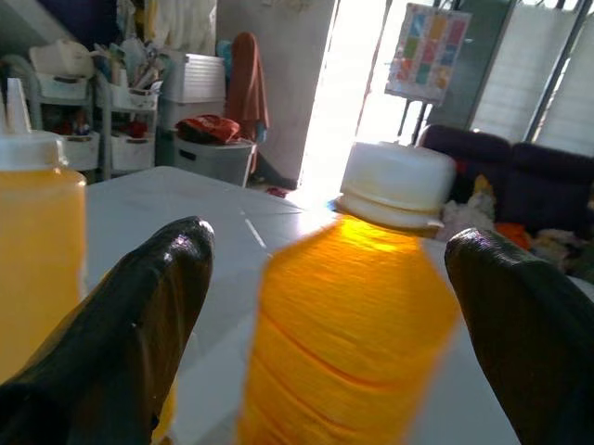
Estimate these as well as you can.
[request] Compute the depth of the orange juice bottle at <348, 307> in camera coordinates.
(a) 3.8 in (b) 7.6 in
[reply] (a)
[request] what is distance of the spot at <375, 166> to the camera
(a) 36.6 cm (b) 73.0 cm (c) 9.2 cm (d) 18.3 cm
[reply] (c)
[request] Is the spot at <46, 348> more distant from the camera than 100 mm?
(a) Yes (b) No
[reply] (b)
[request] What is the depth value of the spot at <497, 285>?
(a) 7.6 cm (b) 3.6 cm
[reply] (a)
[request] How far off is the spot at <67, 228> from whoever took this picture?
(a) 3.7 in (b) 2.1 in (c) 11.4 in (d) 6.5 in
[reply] (d)
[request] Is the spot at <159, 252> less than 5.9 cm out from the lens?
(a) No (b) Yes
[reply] (a)
